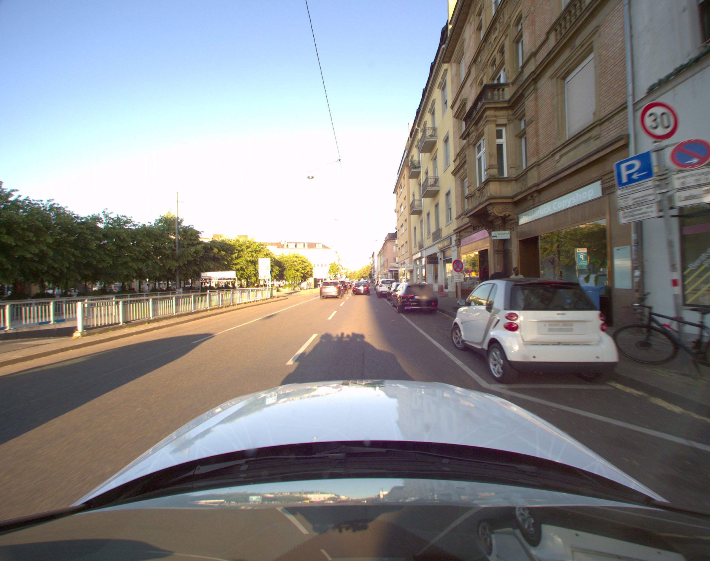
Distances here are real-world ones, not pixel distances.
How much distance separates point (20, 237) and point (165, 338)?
633 inches

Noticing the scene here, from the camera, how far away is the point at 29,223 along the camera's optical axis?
15887mm

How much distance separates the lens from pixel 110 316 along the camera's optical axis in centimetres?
943

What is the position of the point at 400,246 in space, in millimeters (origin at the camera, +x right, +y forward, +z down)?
(6641, 43125, -5142)

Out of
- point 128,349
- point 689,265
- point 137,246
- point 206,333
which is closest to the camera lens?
point 689,265

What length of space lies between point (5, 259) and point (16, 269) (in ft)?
3.39

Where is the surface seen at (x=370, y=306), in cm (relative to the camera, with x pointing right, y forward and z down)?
(64, 1613, 163)

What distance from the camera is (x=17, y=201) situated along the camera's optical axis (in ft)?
53.7

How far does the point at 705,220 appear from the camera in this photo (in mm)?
5335

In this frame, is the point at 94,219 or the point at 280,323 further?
the point at 94,219

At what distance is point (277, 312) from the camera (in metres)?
14.3

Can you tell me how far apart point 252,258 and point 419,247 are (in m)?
21.4

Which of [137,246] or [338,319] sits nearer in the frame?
[338,319]

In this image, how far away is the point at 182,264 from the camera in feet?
88.8

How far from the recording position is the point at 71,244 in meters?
18.7

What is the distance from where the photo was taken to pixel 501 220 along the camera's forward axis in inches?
453

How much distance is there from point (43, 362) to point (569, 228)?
1490cm

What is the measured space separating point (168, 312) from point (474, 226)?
14.9 m

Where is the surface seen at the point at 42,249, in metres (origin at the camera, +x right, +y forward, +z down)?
(-19.77, 16.56, -1.79)

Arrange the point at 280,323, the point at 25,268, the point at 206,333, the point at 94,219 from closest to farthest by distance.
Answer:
the point at 206,333 < the point at 280,323 < the point at 25,268 < the point at 94,219

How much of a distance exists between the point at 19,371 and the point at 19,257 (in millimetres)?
16061

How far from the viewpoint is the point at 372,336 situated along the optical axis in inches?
291

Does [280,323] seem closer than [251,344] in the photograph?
No
